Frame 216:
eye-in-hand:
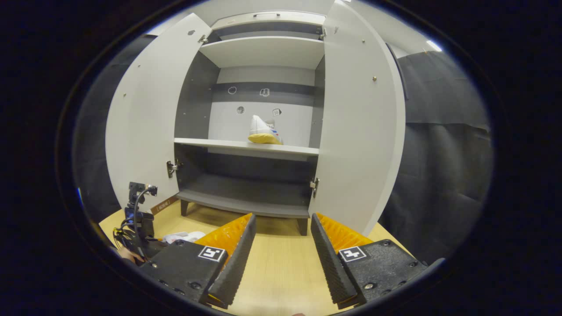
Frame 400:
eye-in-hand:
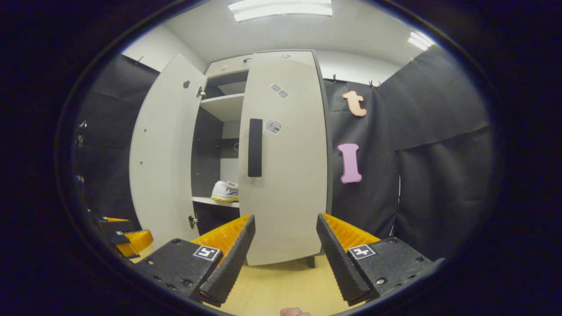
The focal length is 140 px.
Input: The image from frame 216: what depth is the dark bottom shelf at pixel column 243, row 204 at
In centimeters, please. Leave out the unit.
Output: 38.8
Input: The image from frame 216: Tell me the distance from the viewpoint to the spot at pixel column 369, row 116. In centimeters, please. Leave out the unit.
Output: 14.6
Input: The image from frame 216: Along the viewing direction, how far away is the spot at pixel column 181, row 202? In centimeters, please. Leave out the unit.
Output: 40.1
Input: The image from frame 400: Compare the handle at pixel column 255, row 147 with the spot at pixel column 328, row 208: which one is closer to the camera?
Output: handle at pixel column 255, row 147
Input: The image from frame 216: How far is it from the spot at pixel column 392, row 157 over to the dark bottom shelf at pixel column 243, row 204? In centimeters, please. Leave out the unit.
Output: 38.9
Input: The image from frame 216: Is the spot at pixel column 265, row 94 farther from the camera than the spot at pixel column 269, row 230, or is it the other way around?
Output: spot at pixel column 265, row 94
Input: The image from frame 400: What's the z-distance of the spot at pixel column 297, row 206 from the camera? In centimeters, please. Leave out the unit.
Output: 36.5
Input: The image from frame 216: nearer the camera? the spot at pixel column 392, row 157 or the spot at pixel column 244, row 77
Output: spot at pixel column 392, row 157
